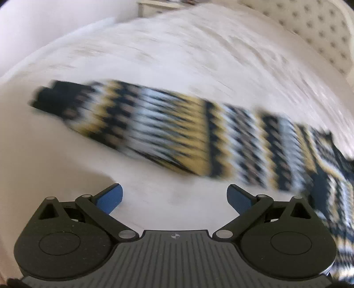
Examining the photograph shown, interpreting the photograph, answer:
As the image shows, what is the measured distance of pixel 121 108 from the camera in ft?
0.631

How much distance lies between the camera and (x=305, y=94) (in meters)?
0.386

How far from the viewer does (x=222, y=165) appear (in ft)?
0.641

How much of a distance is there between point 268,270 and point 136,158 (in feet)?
0.509

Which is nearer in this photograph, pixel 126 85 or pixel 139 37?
pixel 126 85

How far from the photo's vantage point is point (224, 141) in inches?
8.35

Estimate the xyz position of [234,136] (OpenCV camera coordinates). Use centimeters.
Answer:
(8.2, -1.8, 22.1)

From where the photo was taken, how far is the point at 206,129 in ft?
0.700

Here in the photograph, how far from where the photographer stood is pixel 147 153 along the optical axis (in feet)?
0.579

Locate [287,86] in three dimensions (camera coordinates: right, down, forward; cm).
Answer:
(31.4, -17.8, 36.3)

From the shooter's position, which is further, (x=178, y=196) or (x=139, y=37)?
(x=139, y=37)

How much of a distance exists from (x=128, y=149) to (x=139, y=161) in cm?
1.9

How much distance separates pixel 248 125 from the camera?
9.37 inches

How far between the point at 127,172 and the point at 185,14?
0.680m

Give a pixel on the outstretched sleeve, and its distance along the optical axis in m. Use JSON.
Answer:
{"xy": [155, 126], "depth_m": 0.195}

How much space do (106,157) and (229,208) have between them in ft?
0.478

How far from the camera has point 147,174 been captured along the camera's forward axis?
0.166 m

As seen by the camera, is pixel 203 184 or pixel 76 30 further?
pixel 76 30
